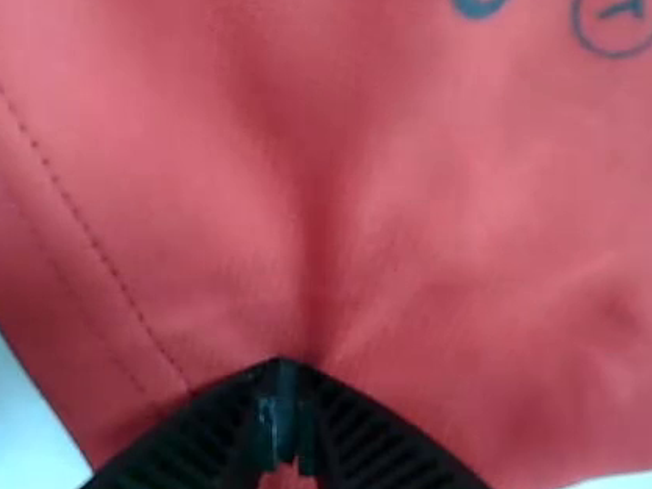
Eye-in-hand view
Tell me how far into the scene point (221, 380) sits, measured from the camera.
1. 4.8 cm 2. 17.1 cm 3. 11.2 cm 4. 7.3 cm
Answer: 3
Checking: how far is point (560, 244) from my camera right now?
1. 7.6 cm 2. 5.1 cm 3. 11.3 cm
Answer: 3
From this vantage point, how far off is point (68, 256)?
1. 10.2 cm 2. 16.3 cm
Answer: 1
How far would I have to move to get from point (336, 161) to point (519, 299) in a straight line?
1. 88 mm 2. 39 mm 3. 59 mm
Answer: 2
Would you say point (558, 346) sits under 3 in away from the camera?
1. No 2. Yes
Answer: 1
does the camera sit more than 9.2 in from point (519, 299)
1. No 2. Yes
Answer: 1
